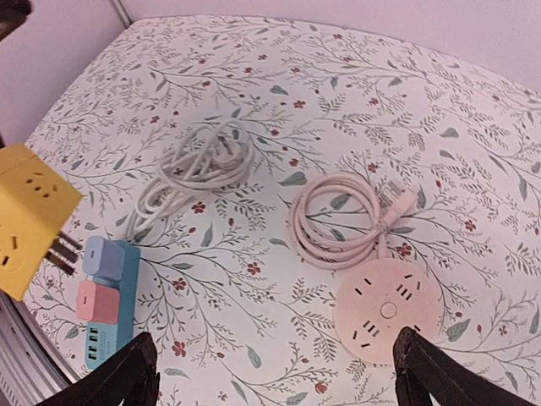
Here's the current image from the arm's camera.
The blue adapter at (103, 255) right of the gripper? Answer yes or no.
No
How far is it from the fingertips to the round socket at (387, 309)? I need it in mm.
180mm
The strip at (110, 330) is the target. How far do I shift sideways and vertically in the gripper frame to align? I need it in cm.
17.9cm left and 15.2cm down
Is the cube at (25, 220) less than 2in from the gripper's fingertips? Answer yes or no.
No
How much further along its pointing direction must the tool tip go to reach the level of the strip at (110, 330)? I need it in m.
0.118m
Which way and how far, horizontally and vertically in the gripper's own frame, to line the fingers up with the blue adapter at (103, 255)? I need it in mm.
176mm left and 75mm down
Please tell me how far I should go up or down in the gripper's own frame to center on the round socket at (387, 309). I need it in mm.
99mm down
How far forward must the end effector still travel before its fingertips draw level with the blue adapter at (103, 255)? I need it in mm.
154mm
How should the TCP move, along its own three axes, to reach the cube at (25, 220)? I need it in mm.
117mm left, 36mm up and 27mm forward
